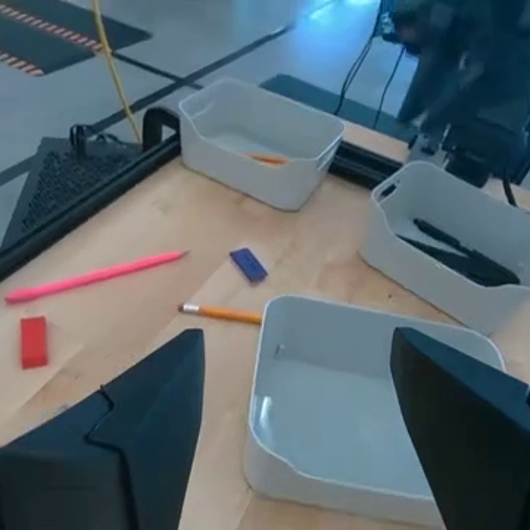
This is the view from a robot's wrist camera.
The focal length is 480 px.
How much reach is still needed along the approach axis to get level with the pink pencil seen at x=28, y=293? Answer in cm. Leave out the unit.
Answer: 31.0
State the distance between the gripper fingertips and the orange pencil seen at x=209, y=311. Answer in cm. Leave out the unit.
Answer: 36.0
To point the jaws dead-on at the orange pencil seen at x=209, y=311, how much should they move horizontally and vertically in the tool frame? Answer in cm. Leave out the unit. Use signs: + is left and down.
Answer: 5.7, 14.2
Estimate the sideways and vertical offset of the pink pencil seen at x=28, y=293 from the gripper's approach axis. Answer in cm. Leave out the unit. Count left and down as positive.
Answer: 22.4, 11.6
